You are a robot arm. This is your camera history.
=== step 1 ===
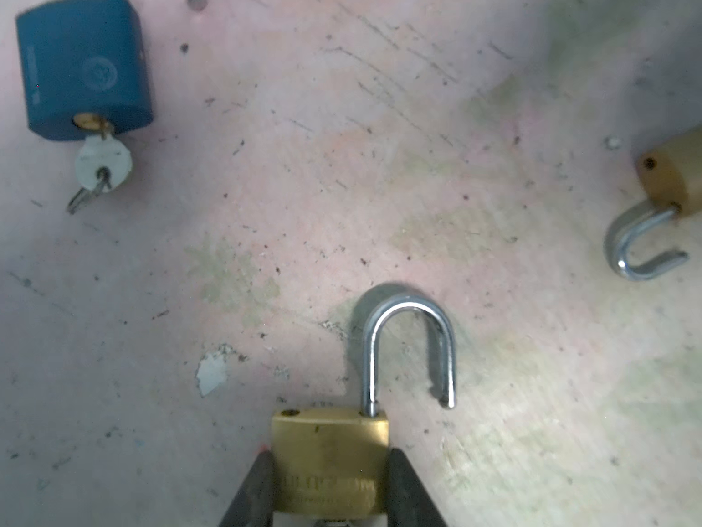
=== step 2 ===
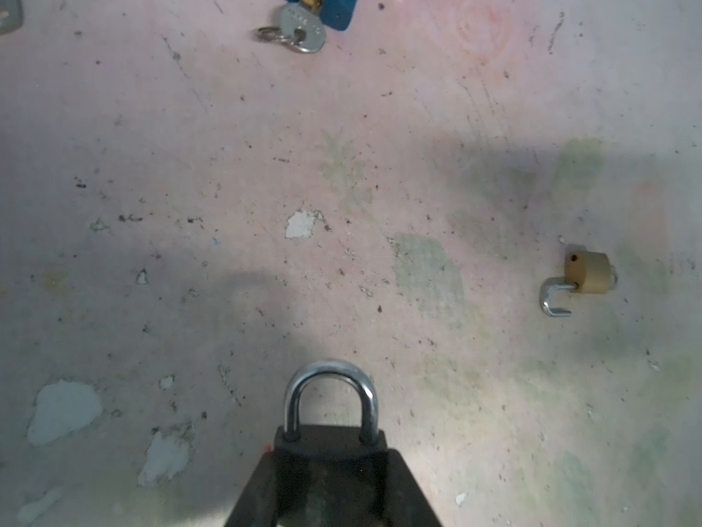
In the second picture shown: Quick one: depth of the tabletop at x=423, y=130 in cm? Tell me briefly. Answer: Estimated at 15.5 centimetres.
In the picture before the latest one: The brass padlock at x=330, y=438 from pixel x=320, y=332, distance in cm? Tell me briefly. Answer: About 3.0 centimetres apart.
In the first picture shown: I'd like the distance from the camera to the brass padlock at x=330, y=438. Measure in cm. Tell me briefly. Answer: About 8.5 centimetres.
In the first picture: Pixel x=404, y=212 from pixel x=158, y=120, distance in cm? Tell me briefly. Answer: approx 9.1 centimetres
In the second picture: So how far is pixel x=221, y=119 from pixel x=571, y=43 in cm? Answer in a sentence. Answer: It comes to 20.5 centimetres.
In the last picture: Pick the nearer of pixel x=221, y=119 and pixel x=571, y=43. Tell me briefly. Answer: Pixel x=221, y=119.
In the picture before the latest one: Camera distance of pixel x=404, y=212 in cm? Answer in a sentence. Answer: The camera is 10.3 centimetres from pixel x=404, y=212.
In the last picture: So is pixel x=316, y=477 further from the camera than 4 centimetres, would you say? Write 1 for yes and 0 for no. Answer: 1
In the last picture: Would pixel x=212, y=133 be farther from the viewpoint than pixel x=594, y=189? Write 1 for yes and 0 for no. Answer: 0
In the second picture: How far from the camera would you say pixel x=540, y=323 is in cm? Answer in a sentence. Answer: The camera is 16.8 centimetres from pixel x=540, y=323.
